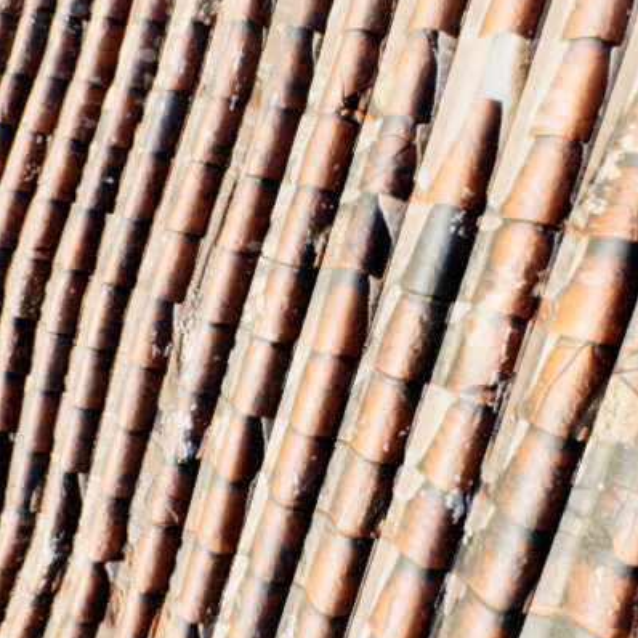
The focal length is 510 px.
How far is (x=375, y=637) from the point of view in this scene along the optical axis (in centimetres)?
127

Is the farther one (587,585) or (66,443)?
(66,443)

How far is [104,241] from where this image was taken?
1.74m

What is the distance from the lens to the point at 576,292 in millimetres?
1227

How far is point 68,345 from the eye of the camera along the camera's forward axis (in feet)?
5.67

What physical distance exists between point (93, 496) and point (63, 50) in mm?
1573

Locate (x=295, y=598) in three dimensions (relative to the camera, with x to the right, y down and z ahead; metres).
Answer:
(-0.07, 0.78, 1.39)

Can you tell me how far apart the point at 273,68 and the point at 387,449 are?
1.16 meters

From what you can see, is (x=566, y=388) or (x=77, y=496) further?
(x=77, y=496)

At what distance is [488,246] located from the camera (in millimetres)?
1317

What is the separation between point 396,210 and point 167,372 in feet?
2.79

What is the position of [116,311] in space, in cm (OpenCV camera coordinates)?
(-68, -2, 166)

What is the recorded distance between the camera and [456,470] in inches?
48.6

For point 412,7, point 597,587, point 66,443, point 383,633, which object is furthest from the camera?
point 66,443

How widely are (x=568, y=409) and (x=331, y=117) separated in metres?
0.95

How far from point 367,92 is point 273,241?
18.9 inches

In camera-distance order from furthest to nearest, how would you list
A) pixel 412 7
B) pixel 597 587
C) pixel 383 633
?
pixel 412 7 > pixel 383 633 > pixel 597 587

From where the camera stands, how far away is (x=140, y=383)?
1.57m

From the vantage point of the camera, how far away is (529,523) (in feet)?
3.89

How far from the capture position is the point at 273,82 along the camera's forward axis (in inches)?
60.1

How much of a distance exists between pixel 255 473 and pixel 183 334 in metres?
0.49

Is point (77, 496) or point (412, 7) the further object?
point (77, 496)

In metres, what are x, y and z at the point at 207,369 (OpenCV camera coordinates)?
(-0.34, 0.16, 1.52)
